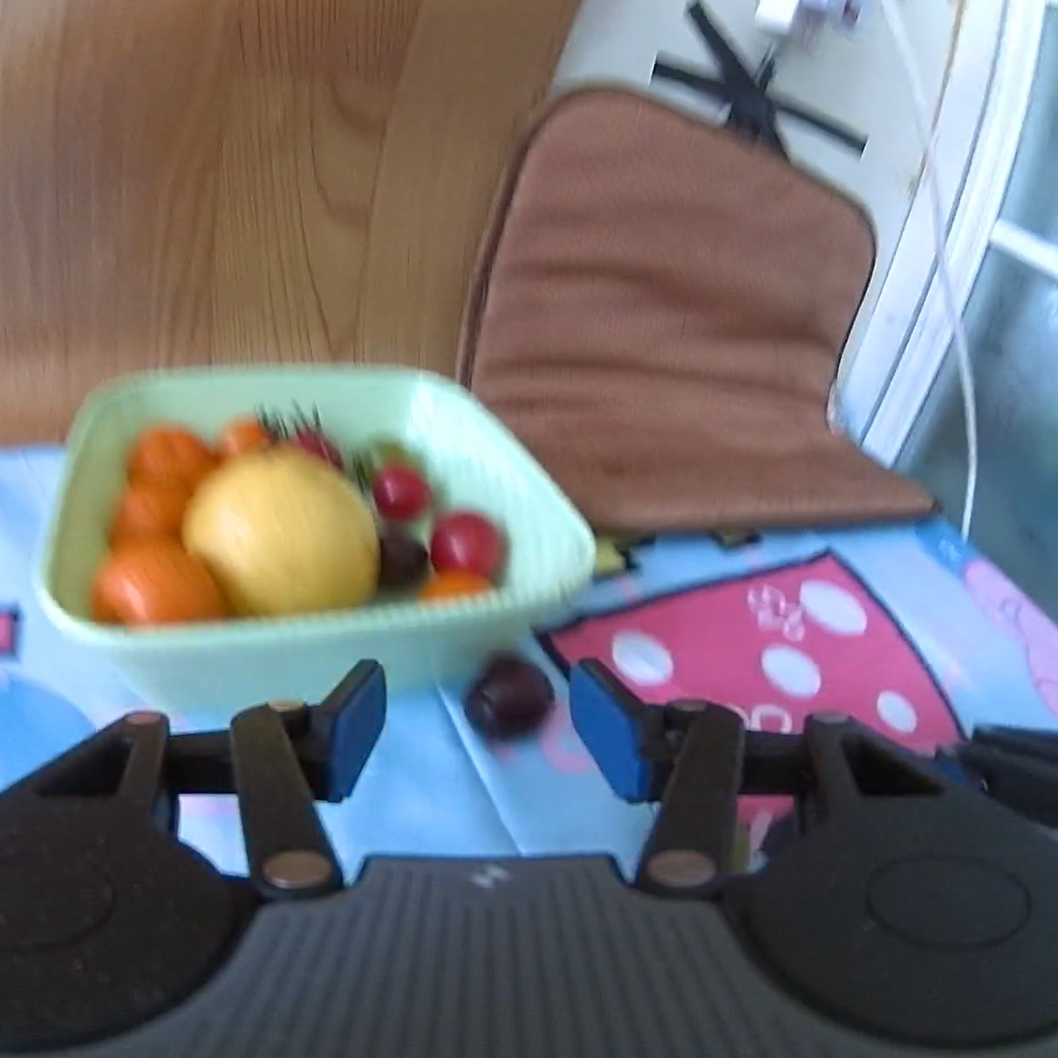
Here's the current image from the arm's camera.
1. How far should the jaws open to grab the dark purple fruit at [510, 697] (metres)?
0.026 m
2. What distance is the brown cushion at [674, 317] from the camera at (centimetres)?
42.7 cm
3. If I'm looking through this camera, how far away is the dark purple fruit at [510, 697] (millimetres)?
190 mm
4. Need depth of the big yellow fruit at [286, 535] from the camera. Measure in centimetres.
18.1 cm
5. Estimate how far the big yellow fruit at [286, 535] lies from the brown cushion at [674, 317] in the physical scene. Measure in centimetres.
34.3 cm
